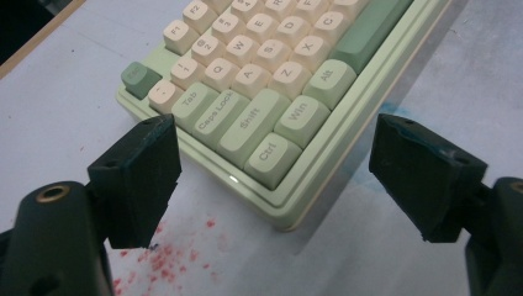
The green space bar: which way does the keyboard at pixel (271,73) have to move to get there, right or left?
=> right
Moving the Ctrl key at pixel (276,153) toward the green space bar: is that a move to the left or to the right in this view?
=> right
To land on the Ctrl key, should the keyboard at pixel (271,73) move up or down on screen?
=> down
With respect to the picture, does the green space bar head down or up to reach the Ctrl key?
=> down
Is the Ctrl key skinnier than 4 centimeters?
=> yes
